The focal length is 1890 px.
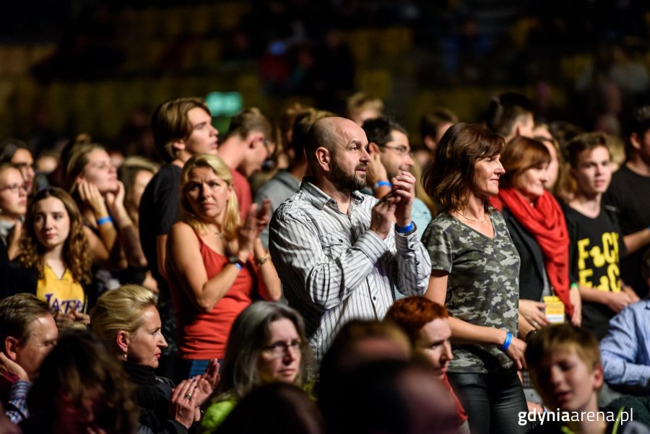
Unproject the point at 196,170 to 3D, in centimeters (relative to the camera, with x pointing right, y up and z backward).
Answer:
(-59, 21, -866)

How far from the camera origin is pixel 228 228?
8.80 m

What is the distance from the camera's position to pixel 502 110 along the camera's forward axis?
10.7m

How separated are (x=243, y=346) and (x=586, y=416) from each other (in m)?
1.10

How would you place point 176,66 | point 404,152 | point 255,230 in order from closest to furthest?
point 255,230, point 404,152, point 176,66

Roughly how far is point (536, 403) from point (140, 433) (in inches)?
97.7

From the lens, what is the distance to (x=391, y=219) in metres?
6.63

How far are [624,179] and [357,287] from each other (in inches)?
178

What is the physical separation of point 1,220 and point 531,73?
37.6 feet

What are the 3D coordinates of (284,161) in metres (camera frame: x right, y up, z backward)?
(-0.26, 0.35, -11.94)

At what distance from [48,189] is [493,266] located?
317 cm

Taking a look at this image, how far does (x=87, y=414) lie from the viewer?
5508mm

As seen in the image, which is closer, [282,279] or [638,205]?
[282,279]

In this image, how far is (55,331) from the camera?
7486mm

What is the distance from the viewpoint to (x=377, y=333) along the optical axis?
17.4 ft

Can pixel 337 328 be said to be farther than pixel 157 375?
No

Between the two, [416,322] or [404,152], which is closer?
[416,322]

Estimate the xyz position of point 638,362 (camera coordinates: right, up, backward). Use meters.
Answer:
(1.42, -0.66, -8.58)

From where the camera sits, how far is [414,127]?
2231 cm

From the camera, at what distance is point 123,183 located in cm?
1191

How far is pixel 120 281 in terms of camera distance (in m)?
10.4

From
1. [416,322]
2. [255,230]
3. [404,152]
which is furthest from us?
[404,152]

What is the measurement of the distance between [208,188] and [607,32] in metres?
13.2
